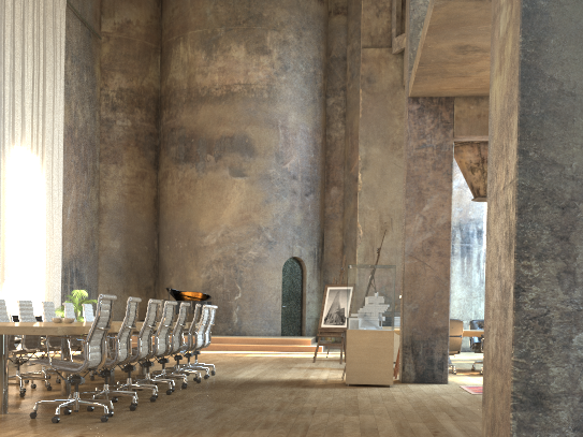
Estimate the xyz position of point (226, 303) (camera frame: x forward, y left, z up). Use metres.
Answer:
(26.49, 1.84, -2.38)

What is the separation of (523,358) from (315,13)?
24.1 meters

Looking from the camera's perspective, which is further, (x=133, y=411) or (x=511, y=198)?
(x=133, y=411)

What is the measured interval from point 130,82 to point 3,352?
21097mm

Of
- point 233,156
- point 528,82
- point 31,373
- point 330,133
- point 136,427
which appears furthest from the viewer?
point 330,133

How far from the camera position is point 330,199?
28.6 m

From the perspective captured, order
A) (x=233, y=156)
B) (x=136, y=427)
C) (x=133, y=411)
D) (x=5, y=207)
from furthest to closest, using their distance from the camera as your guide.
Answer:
(x=233, y=156) > (x=5, y=207) > (x=133, y=411) > (x=136, y=427)

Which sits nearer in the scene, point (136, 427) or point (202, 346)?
point (136, 427)

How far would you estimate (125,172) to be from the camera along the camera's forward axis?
2775 centimetres

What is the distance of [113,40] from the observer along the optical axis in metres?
27.9

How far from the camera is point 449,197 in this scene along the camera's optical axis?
1301 centimetres

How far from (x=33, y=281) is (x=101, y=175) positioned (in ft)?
22.9

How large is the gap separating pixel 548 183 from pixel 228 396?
5.51 meters

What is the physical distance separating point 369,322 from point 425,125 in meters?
13.0

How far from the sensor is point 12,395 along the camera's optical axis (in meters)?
9.49

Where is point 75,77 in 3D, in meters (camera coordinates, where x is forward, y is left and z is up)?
(25.12, 5.69, 3.68)

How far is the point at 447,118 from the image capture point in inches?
517

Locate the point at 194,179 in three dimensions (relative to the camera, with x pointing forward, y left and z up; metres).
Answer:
(27.17, 2.77, 1.09)

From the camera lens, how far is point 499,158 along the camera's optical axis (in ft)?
19.5

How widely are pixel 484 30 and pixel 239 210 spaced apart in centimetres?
1694

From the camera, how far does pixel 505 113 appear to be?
5.79 m

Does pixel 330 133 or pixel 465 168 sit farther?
pixel 330 133

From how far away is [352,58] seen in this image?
28503 millimetres
